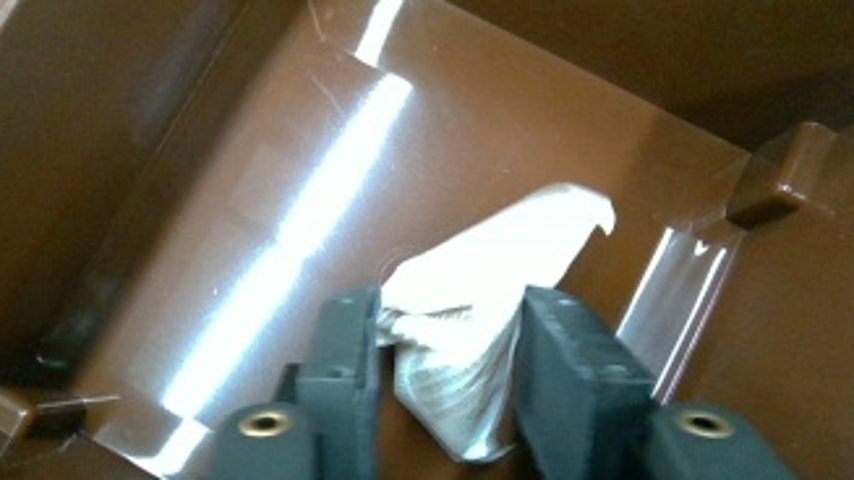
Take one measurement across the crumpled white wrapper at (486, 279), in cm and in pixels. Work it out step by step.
True size ≈ 4.6 cm
Endpoints: (421, 419), (526, 195)
Size in the image = sqrt((526 - 421)^2 + (419 - 195)^2) = 247 px
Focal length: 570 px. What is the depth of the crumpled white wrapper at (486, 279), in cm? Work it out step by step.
Distance from the camera = focal length * true size / size in the image = 570 * 4.6 / 247 = 10.6 cm
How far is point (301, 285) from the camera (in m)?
0.123
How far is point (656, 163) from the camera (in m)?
0.124
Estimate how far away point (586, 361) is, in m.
0.074
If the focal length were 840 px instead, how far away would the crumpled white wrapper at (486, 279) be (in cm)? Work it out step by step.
Distance from the camera = focal length * true size / size in the image = 840 * 4.6 / 247 = 15.6 cm
